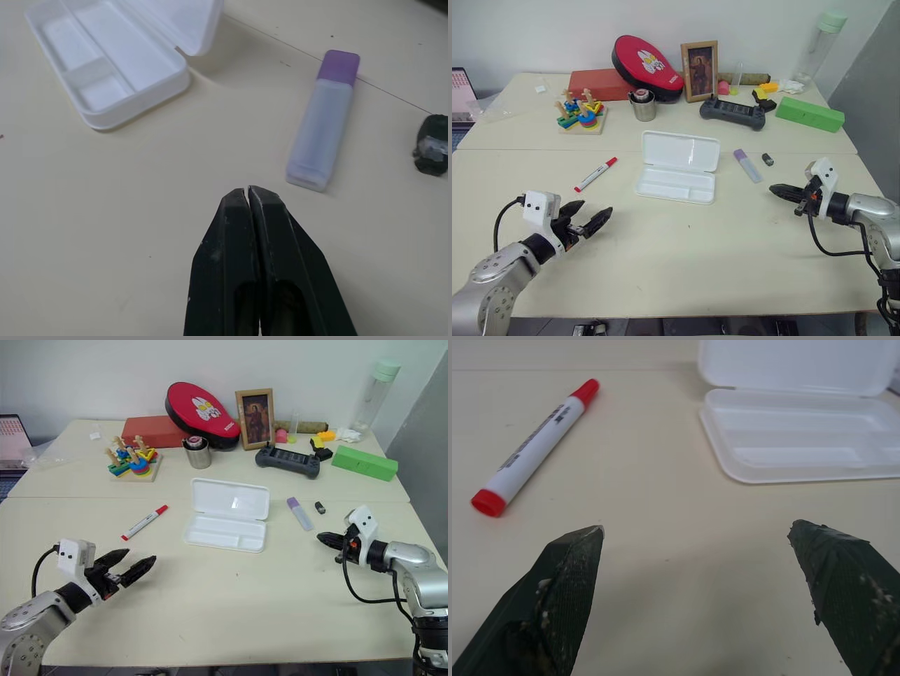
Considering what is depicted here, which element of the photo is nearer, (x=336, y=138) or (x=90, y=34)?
(x=336, y=138)

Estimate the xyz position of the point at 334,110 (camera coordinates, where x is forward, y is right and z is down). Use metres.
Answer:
(0.216, 0.089, -0.046)

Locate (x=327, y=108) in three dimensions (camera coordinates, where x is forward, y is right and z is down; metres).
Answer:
(0.217, 0.085, -0.047)

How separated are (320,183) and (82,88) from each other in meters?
0.220

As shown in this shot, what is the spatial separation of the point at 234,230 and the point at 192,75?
225 mm

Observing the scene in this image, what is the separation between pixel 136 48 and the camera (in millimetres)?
265

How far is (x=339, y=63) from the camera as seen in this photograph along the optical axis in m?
0.238

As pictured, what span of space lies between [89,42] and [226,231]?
291mm

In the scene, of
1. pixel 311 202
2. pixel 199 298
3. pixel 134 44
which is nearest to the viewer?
pixel 199 298

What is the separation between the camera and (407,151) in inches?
8.47

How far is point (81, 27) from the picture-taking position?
29.8 centimetres

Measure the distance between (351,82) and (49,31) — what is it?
31.6 cm

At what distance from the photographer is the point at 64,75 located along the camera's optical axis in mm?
247

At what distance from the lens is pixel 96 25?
29.7cm

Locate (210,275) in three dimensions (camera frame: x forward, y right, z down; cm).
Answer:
(6.1, -0.2, 2.4)

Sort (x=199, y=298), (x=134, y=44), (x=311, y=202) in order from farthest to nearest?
(x=134, y=44)
(x=311, y=202)
(x=199, y=298)

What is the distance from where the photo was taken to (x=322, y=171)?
7.63 inches

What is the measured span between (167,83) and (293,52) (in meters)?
0.143

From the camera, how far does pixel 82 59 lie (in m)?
0.268

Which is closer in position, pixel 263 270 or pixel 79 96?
pixel 263 270

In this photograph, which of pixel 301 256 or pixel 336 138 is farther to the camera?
pixel 336 138

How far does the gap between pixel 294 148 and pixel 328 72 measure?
0.271ft

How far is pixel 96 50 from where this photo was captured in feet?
0.885
